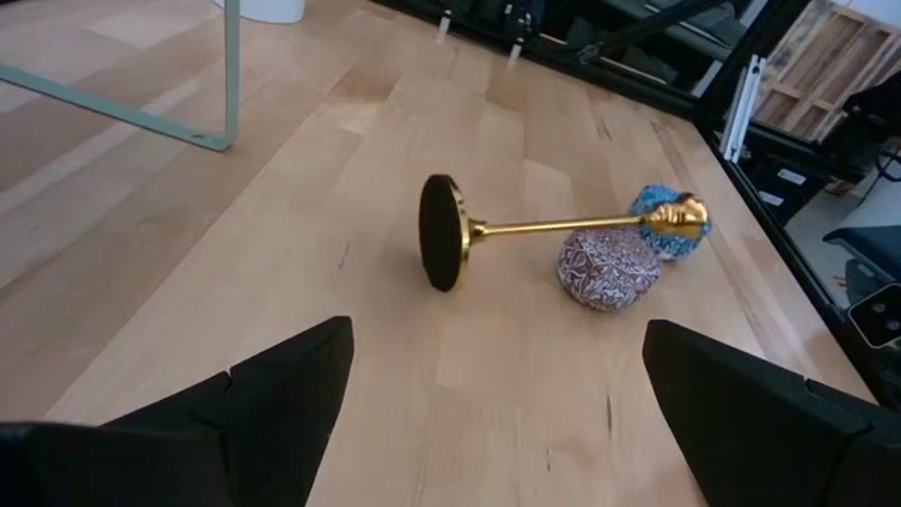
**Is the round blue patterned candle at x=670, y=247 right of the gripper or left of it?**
right

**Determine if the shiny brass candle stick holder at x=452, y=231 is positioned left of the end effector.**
yes

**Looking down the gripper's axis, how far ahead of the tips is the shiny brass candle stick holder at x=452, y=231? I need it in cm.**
13.1cm

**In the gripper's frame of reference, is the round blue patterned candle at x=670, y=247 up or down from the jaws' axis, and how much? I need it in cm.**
down 6.4cm

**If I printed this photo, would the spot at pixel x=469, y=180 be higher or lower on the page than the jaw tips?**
higher

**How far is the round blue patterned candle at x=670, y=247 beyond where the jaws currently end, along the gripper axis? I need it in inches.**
10.2in

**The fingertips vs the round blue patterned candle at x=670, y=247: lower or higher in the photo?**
lower

